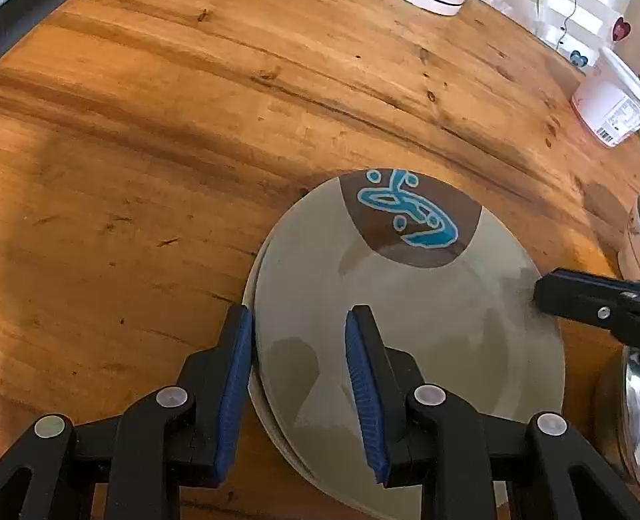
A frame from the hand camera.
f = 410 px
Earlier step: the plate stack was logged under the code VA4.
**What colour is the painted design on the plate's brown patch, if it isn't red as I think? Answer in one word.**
Blue

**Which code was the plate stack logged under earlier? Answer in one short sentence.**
The plate stack was logged under the code VA4.

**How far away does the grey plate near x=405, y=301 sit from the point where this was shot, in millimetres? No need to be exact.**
approx. 171 millimetres

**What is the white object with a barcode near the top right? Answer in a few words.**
A white tub

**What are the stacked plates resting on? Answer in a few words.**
On a wooden surface

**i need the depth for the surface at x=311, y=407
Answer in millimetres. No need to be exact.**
approx. 124 millimetres

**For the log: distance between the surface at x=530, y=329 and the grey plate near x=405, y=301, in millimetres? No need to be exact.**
approx. 68 millimetres

